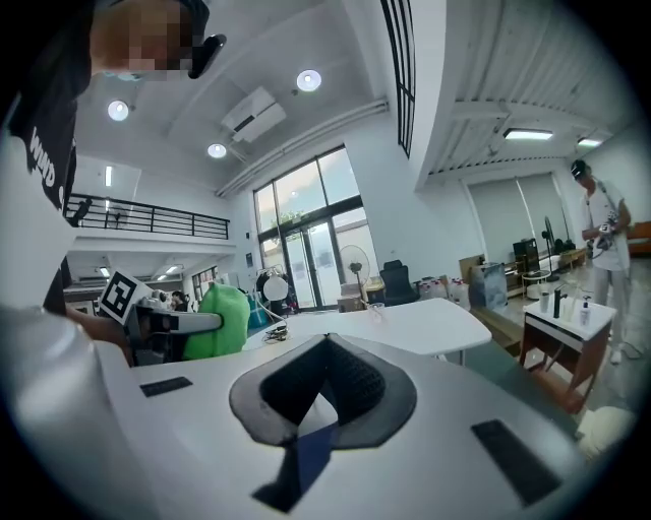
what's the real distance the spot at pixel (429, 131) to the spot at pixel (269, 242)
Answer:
I'd say 465.3 cm.
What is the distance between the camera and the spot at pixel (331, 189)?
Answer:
Roughly 394.8 cm from the viewpoint.
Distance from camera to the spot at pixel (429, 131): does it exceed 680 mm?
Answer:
Yes.
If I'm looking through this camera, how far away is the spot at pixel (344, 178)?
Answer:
Looks like 380.1 cm.
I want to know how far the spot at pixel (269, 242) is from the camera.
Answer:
Roughly 468.7 cm from the viewpoint.
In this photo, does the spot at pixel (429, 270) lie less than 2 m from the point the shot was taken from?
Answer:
No.
